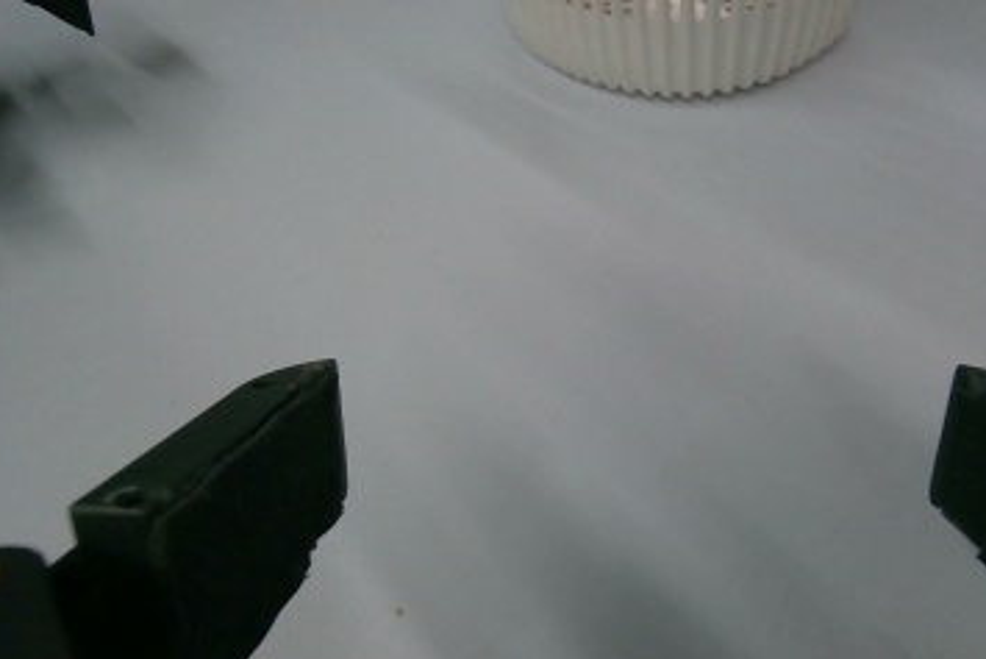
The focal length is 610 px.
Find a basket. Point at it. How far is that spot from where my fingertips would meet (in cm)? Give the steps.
Where the fingertips would meet: pixel (624, 368), depth ≈ 11.2 cm
Basket: pixel (684, 43), depth ≈ 20.0 cm
Forward = object depth - fingertip depth = 20.0 - 11.2 = 8.8 cm
Right of the fingertips ≈ 2.7 cm
Down from the fingertips ≈ -10.3 cm
Total distance = √(forward² + right² + down²) = √(8.8² + 2.7² + (-10.3)²) = 13.8 cm
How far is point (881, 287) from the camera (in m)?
0.166
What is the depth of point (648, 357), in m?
0.164
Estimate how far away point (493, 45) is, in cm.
26.5
